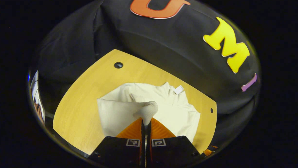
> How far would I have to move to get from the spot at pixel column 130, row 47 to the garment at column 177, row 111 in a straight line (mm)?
501
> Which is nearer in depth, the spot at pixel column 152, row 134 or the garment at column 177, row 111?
spot at pixel column 152, row 134
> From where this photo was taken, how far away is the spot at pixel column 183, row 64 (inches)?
16.5
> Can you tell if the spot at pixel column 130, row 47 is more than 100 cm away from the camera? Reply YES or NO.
NO.
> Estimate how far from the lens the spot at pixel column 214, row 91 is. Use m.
0.477
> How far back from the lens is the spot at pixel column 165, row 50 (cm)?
38.6
